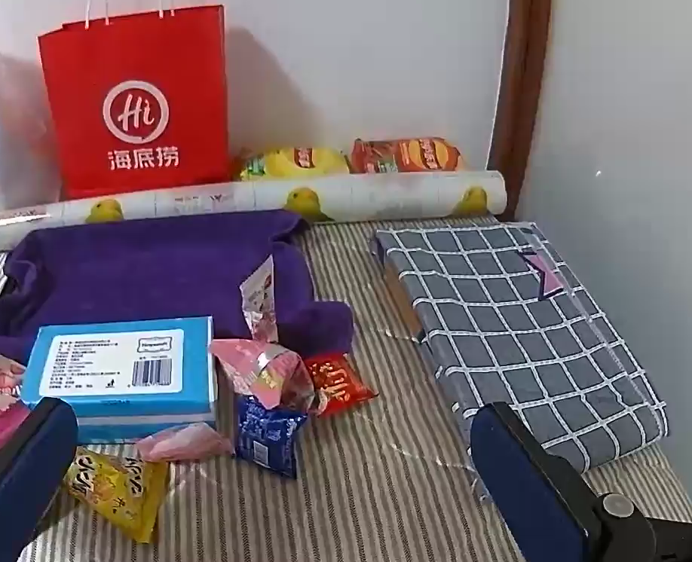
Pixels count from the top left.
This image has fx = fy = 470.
Judging by eye, pixel x=187, y=508 is 30 cm from the camera.
Pixel x=278, y=432 lies at roughly 31 cm from the camera.
Taking depth into account, pixel x=84, y=349 and pixel x=613, y=470 are 47 cm apart.
Seen from the camera, pixel x=84, y=349 lies at a depth of 33 cm.
Seen from the camera, pixel x=316, y=409 lies at a depth of 36 cm.
In camera coordinates, pixel x=558, y=325 has a depth of 47 cm.
Pixel x=187, y=508 and pixel x=316, y=409 are 13 cm apart.
The depth of pixel x=610, y=227 exceeds that of pixel x=613, y=470 by 25 cm.
